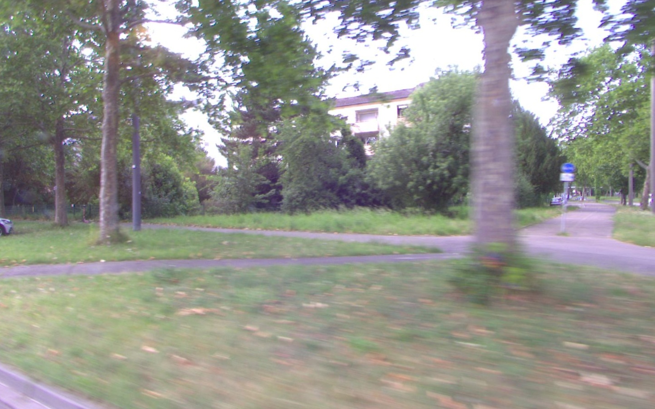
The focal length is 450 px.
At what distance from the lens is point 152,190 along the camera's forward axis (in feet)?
95.7

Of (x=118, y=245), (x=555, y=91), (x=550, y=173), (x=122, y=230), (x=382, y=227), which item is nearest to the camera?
(x=555, y=91)

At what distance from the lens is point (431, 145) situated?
79.3ft

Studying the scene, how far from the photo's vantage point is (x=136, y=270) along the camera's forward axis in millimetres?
8850

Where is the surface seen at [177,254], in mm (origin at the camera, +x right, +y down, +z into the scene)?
(-3742, 1187, 11077)

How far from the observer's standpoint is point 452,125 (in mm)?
23472

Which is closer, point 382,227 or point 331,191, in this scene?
point 382,227

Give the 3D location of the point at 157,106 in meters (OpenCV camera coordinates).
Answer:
(-7.00, -3.90, 18.27)

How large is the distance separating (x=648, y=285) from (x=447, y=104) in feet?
50.3

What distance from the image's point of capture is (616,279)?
808 centimetres

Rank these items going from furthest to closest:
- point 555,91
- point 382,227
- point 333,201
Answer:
point 333,201 > point 382,227 > point 555,91

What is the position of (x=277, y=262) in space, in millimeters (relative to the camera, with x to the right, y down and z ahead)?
(-1166, 1298, 10389)

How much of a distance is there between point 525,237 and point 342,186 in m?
23.4

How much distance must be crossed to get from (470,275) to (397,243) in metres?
9.72

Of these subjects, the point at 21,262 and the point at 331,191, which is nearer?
the point at 21,262

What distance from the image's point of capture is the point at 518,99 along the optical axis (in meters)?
5.83

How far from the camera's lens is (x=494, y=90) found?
5.82 meters

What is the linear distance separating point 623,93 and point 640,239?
2642cm

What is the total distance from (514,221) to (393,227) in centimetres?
1266

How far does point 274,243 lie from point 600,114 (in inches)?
1340

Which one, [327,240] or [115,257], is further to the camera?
[327,240]

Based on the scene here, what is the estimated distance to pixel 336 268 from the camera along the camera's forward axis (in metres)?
8.64

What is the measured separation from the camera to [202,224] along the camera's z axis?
24.3 meters
